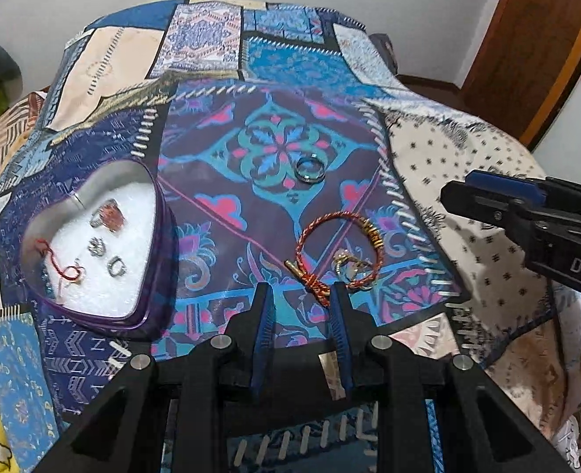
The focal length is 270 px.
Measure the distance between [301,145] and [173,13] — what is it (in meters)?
0.575

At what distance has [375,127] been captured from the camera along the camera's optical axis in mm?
222

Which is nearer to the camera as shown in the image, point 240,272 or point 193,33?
point 240,272

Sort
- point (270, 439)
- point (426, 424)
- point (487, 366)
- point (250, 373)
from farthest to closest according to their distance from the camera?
1. point (487, 366)
2. point (270, 439)
3. point (250, 373)
4. point (426, 424)

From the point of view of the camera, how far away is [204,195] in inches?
6.73

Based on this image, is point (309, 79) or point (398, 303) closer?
point (398, 303)

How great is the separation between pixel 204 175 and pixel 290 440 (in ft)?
0.550

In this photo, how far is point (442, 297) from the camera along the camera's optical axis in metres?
0.156

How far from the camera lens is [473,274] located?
17.0 cm

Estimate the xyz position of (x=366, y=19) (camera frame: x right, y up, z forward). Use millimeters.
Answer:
(418, 1230, 1125)

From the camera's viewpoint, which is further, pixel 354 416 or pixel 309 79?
pixel 309 79

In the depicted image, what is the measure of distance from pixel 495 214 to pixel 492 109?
2003 millimetres

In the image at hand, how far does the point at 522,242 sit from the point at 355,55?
0.602 metres

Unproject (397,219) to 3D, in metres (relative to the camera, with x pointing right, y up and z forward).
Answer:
(0.080, 0.012, 0.191)

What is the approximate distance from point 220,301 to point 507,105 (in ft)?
6.646

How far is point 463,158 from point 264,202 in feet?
0.751

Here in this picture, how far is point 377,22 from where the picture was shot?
1.153m

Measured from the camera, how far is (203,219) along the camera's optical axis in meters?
0.163

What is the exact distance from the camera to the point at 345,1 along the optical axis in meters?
1.013

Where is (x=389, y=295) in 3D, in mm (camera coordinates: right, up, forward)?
(61, -37, 157)

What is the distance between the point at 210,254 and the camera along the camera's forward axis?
0.153m

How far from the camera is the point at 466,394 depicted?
1.98 inches

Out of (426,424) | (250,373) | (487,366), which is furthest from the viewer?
(487,366)
